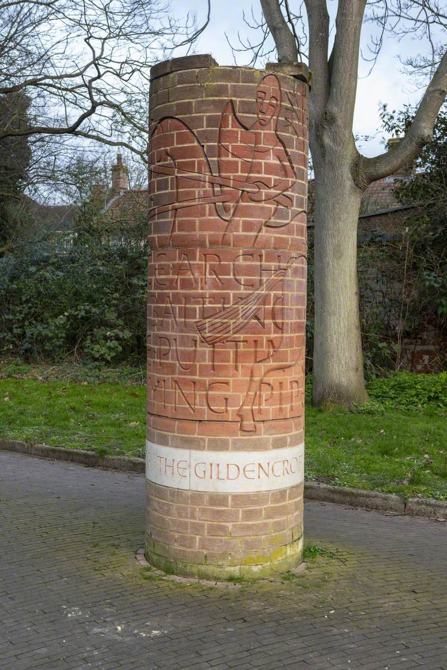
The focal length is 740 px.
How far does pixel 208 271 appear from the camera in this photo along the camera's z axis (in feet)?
16.4

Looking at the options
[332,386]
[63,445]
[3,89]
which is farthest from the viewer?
[3,89]

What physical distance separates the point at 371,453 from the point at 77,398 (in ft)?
18.5

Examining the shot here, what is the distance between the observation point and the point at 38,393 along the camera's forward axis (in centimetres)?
1305

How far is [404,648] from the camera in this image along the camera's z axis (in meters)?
4.15

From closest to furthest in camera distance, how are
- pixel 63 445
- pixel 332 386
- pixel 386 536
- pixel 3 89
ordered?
1. pixel 386 536
2. pixel 63 445
3. pixel 332 386
4. pixel 3 89

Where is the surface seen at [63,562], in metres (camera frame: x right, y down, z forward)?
(-1.18, 1.68, 5.46)

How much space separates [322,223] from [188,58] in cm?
631

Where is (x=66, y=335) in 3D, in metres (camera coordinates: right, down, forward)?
(-3.47, 0.01, 16.31)

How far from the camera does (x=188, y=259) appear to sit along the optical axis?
5043 millimetres

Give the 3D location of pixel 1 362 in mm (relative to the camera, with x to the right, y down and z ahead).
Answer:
(-4964, 606, 16547)

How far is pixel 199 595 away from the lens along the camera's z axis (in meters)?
4.82

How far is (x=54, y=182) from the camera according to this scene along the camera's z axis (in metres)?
20.2

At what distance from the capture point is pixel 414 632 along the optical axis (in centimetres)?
436

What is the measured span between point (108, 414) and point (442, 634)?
25.0ft

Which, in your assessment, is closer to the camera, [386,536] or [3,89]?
[386,536]

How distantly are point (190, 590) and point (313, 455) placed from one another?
151 inches

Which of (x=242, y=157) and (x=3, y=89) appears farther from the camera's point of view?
(x=3, y=89)

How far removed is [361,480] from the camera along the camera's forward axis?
7551 mm

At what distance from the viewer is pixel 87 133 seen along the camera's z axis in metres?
16.8

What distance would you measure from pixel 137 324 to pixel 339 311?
6.04 meters

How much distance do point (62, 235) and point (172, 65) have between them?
13015 millimetres
